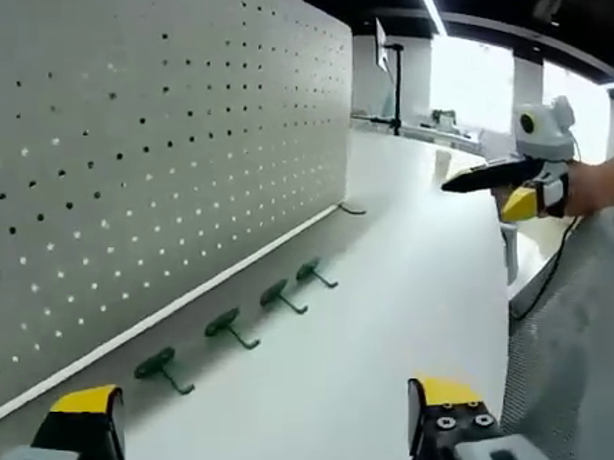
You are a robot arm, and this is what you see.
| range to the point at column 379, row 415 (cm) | 20 |
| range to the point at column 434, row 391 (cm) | 9 |
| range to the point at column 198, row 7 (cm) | 21 |
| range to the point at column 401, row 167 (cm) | 100 |
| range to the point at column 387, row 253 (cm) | 44 |
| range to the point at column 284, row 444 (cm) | 17 |
